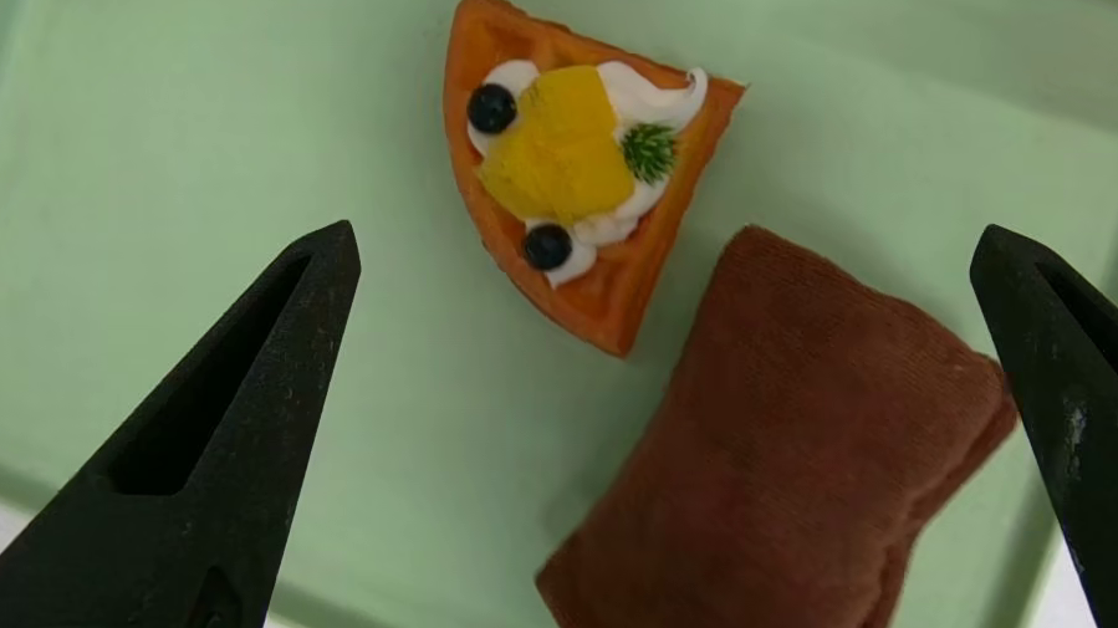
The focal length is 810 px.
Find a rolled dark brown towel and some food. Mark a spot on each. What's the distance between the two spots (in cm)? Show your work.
Rolled dark brown towel: at (786, 493), depth ≈ 18.6 cm
Food: at (587, 197), depth ≈ 20.5 cm
Offset across the image ≈ 8.4 cm
Depth offset = 20.5 - 18.6 = 1.9 cm
Straight-line distance = √(offset across the image² + depth offset²) = √(8.4² + 1.9²) = 8.6 cm
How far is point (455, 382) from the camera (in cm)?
26.2
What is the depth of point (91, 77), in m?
0.28
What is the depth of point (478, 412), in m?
0.26
